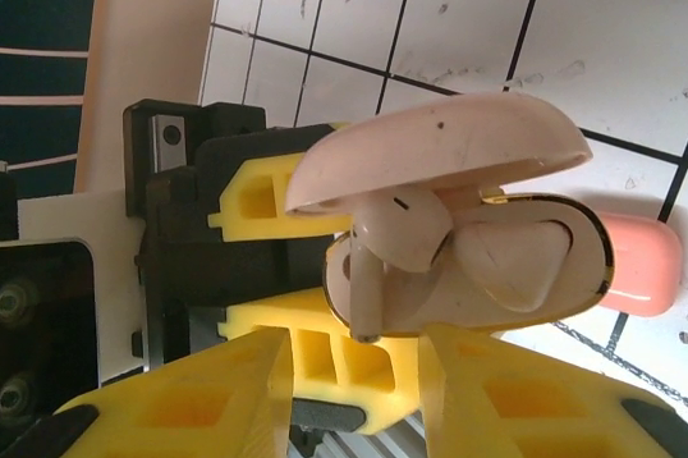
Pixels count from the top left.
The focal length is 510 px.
[request] Operator question: how far should I jog the arm left/right and up/down to center on the lid at <486, 140> (cm)?
[reply] right 1.9, up 4.2
[request] depth from camera for the lid at <486, 140>
(in cm)
[reply] 7.5
